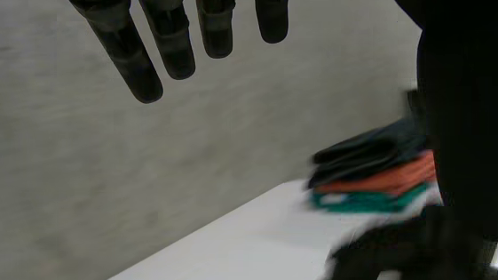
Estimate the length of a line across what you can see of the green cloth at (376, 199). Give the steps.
Physical size ~ 20.6 cm
Edge pixels: (314, 204), (415, 197)
Size in pixels = sqrt((415 - 314)**2 + (204 - 197)**2) = 101 px
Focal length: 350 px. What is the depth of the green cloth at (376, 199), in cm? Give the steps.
Depth = focal length * physical size / size in pixels = 350 * 20.6 / 101 = 71.4 cm
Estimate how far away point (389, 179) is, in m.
0.635
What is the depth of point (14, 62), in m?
0.556
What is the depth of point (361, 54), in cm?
141.5
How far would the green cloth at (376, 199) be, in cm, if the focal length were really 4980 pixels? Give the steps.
Depth = focal length * physical size / size in pixels = 4980 * 20.6 / 101 = 1015.7 cm
